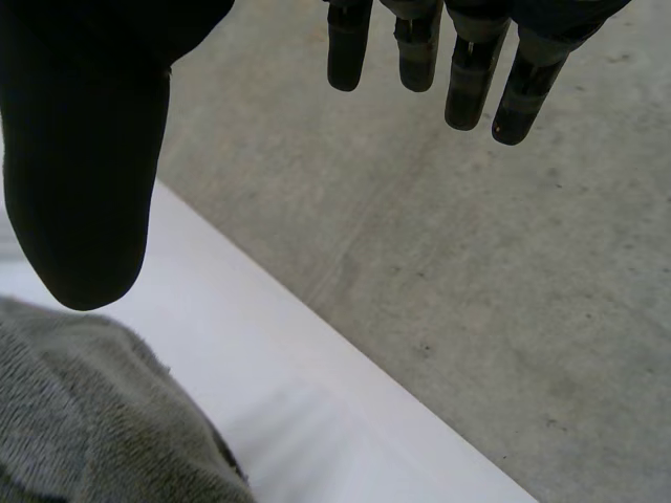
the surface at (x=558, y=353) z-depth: 59.1 cm
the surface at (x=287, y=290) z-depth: 75.8 cm
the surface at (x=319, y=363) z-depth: 58.5 cm
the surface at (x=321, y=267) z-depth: 73.5 cm
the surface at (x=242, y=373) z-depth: 47.0 cm
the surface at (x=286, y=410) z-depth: 45.8 cm
